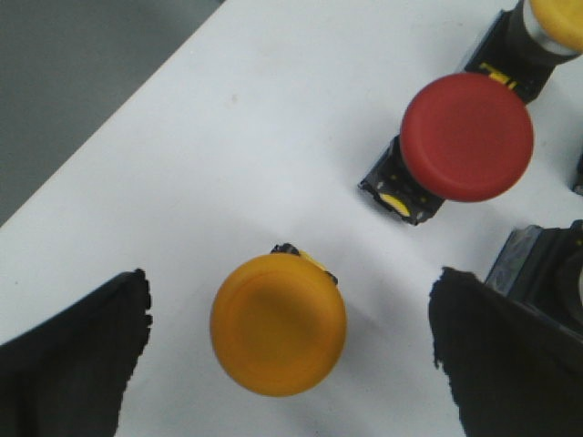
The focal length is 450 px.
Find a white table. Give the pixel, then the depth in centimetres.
[273, 137], 20.7 cm

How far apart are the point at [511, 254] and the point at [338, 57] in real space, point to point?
About 11.7 cm

